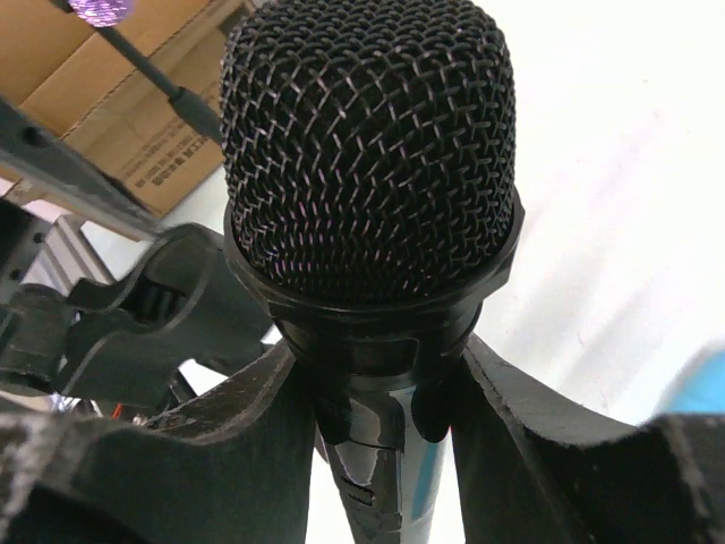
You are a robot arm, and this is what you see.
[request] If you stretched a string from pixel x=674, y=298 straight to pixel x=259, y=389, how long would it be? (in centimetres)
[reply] Roughly 32.0 cm
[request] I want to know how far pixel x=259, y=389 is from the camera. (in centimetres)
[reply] Roughly 9.0 cm
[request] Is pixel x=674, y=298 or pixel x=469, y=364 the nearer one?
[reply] Pixel x=469, y=364
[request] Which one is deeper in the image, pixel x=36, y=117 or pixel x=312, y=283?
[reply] Pixel x=36, y=117
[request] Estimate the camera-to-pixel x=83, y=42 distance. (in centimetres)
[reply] Roughly 61.0 cm
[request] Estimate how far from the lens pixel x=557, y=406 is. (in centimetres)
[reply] Roughly 7.9 cm
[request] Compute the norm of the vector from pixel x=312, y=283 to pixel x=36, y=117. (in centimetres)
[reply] Roughly 71.1 cm
